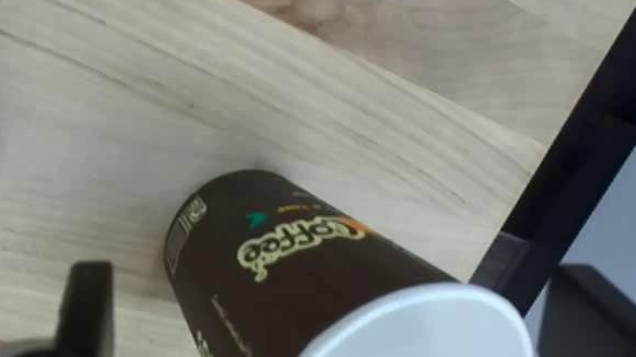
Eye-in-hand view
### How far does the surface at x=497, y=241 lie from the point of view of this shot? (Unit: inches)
64.5 inches.

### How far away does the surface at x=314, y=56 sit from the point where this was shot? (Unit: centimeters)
29.0 centimeters.

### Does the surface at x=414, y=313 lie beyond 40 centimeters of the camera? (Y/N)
N.

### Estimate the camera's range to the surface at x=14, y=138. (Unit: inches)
9.7 inches.

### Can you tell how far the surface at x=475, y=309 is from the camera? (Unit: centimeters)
21.7 centimeters.

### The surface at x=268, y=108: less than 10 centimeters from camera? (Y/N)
N.

